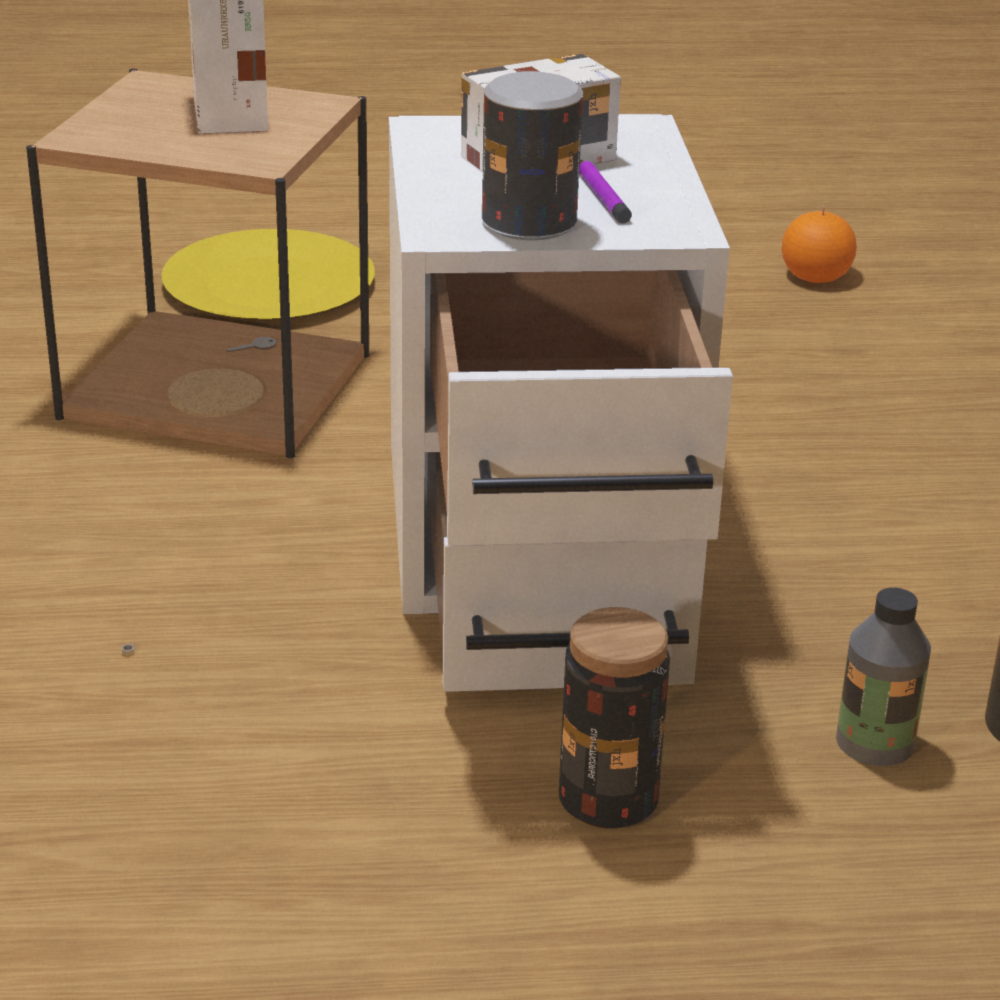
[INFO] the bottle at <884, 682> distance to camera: 1.46 meters
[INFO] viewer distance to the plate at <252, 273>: 2.21 meters
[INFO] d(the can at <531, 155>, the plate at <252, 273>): 0.80 meters
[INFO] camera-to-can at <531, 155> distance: 1.47 meters
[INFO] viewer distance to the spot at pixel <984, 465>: 1.89 meters
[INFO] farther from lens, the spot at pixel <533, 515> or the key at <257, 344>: The key at <257, 344>
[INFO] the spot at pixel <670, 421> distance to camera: 1.39 meters
